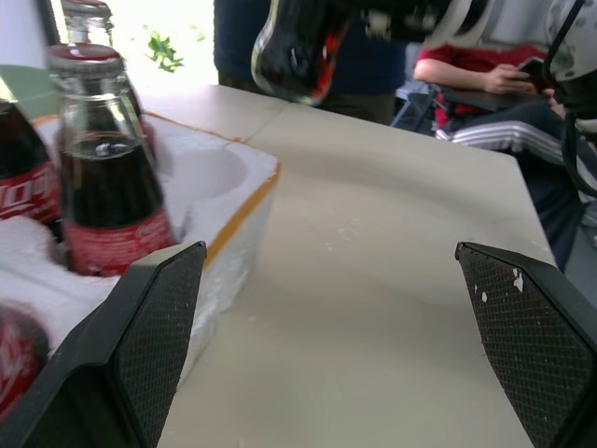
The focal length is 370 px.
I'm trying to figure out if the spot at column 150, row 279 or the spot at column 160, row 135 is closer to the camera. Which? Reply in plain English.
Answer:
Comparing the spot at column 150, row 279 with the spot at column 160, row 135, the nearer to the camera is the spot at column 150, row 279.
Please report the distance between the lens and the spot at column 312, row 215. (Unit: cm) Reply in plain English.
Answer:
From the viewpoint of this photo, the spot at column 312, row 215 is 39.4 cm away.
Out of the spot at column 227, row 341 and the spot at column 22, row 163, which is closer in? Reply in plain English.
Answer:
Checking the spot at column 227, row 341 against the spot at column 22, row 163, the one with less depth is the spot at column 22, row 163.
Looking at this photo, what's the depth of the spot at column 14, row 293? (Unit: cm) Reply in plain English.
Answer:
The spot at column 14, row 293 is at a depth of 15.3 cm.
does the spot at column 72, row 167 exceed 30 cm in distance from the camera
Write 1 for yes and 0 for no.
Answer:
0
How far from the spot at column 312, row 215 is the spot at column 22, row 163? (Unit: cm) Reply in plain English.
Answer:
Measured in 3D, the distance from the spot at column 22, row 163 to the spot at column 312, row 215 is 25.9 cm.
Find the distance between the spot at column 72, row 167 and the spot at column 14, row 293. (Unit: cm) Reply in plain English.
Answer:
The direct distance between the spot at column 72, row 167 and the spot at column 14, row 293 works out to 5.8 cm.
